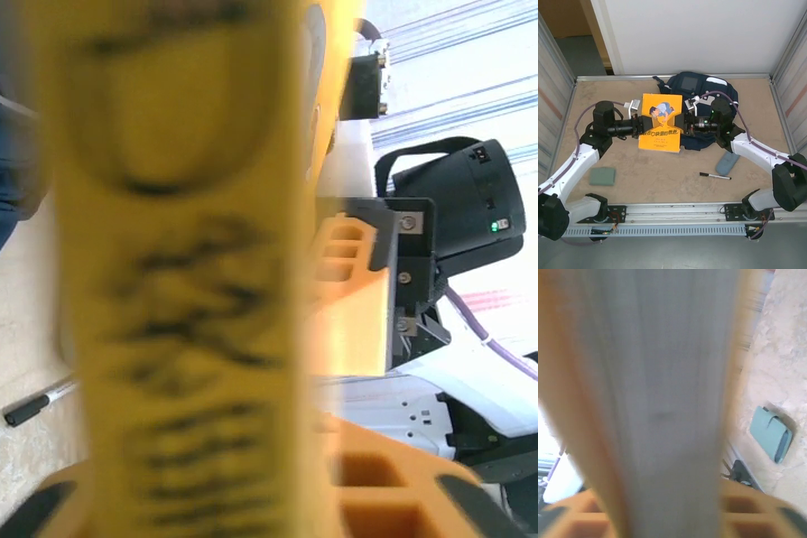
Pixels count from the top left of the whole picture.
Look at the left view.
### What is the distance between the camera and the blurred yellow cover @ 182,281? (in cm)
4.2 centimeters

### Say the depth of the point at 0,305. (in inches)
13.9 inches

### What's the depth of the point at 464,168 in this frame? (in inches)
9.5 inches

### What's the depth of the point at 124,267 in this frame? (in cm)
4.1 centimeters

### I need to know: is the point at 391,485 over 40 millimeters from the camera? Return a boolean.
true

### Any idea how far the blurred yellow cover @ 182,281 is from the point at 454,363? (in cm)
34.3 centimeters

